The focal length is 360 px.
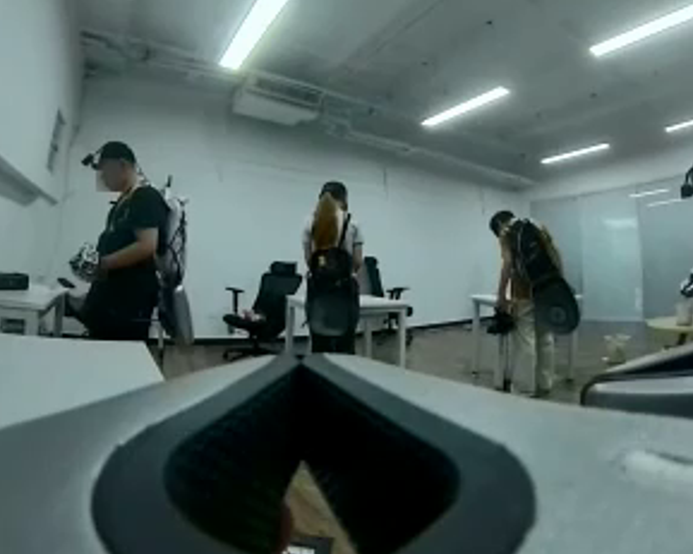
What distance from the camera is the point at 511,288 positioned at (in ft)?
9.119

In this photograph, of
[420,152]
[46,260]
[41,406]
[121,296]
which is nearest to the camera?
[41,406]

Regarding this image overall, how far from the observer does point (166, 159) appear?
3430mm

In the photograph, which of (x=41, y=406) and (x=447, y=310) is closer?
(x=41, y=406)

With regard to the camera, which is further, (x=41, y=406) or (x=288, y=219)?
(x=288, y=219)

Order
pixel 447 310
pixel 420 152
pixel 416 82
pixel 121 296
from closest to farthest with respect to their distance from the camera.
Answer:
pixel 121 296 < pixel 416 82 < pixel 420 152 < pixel 447 310

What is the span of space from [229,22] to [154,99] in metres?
1.299

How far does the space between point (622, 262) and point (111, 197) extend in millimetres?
7337

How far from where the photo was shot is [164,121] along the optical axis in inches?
132.97

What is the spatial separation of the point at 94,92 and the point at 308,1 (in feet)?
8.208

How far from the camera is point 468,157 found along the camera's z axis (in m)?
5.908

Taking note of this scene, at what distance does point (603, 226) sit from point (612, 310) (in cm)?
138.9

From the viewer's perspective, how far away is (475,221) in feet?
20.565

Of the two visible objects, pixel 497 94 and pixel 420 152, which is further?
pixel 420 152

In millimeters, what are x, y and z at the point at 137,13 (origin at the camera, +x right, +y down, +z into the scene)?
(-1857, -2293, 2311)

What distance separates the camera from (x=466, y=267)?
240.46 inches

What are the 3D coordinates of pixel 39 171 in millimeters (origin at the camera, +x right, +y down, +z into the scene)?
(-2270, -662, 2035)

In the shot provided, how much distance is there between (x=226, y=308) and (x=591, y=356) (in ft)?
13.069

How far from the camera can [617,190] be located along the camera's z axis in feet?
17.670

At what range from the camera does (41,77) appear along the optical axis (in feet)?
5.315

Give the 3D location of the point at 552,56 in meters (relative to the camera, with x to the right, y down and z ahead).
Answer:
(2.551, -2.425, 3.526)

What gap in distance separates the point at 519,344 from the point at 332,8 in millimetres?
3197

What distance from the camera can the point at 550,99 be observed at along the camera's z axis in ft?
15.206
